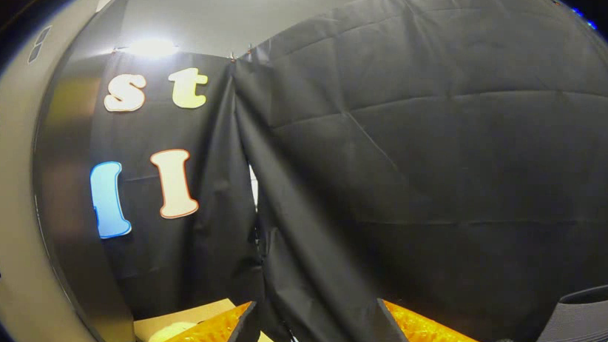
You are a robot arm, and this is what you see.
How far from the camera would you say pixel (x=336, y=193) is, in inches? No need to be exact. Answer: It's roughly 28 inches from the lens.
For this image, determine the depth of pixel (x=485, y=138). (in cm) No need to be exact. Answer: That's 43 centimeters.
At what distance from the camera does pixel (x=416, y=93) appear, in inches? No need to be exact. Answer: 21 inches.
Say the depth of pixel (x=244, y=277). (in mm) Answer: The camera is 955 millimeters from pixel (x=244, y=277).
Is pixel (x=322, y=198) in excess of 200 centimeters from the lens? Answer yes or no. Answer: no
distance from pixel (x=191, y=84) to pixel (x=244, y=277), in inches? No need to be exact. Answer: Estimated: 43 inches.
